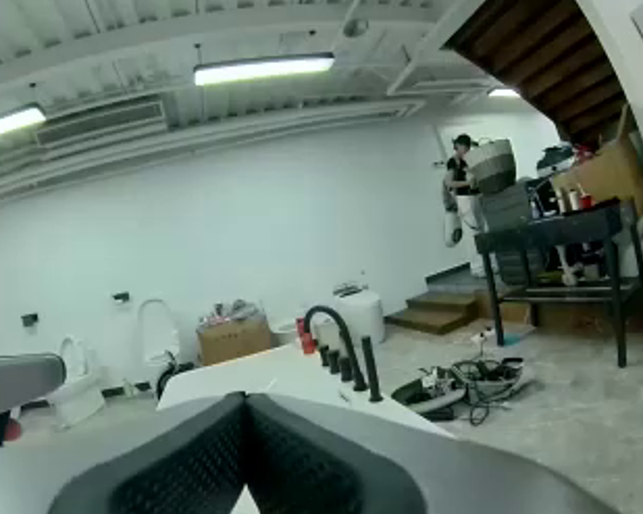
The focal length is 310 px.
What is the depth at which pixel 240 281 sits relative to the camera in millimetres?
4700

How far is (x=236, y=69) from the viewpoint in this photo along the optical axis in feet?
9.887

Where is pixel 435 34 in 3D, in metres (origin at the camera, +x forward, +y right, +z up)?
(3.761, 1.704, 2.943)

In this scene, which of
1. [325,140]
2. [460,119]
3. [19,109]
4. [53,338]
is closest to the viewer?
[19,109]

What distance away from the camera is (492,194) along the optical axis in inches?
159.55

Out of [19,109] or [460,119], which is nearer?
[19,109]

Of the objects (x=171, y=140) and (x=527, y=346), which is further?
(x=171, y=140)

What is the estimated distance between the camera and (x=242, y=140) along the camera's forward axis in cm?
475.5

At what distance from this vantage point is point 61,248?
3.732 meters

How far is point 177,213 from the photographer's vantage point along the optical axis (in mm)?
4412

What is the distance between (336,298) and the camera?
508.7 centimetres

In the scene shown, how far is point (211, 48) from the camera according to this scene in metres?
3.102

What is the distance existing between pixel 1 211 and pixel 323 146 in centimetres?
560.1

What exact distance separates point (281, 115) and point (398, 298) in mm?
3655

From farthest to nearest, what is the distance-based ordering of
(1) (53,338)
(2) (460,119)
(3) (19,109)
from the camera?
(2) (460,119) → (1) (53,338) → (3) (19,109)

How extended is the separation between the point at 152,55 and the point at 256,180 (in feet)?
8.169

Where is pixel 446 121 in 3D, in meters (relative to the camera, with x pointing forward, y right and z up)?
(6.527, 2.790, 2.828)

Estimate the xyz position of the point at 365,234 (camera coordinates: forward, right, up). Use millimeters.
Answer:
(5546, 756, 387)

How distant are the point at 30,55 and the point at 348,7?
3.582 meters

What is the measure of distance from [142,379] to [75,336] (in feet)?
3.975

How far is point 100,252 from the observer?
3.957 m

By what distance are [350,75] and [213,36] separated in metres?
2.767
